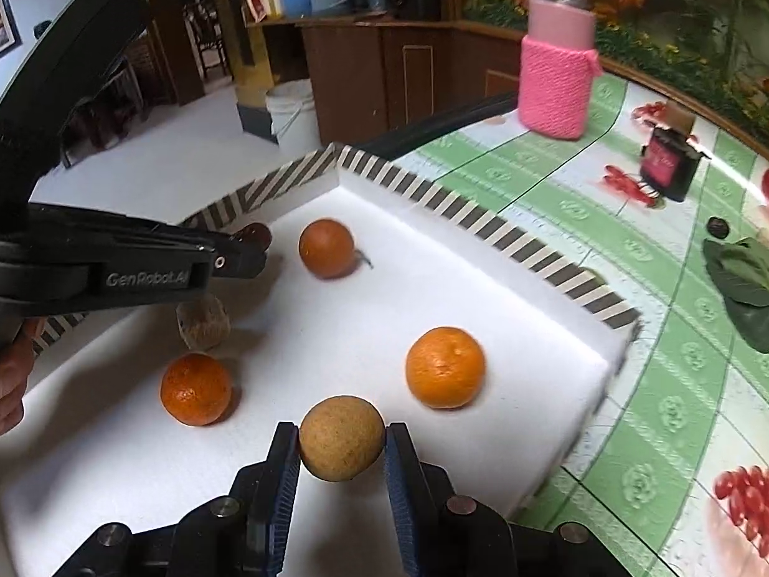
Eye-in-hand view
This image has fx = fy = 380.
Measuring how far the small orange at (195, 389) is from the brown fruit at (327, 248), with the tape's end hooked on the brown fruit at (327, 248), which way does the tape run across the photo: right or left?
Options: right | left
left
With left and right reversed by mistake, which of the brown fruit at (327, 248) or the small orange at (195, 389) would be picked as 'the one on the right'?
Options: the small orange | the brown fruit
the small orange
If you pan a magnifier downward starting at the photo's top edge, which of the small orange at (195, 389) or the brown fruit at (327, 248) does it pass over first?
Options: the brown fruit | the small orange
the brown fruit
Starting a slow downward pan at the top of the picture, which would a viewer see before the other: the small orange at (195, 389) or the brown fruit at (327, 248)?
Options: the small orange | the brown fruit
the brown fruit
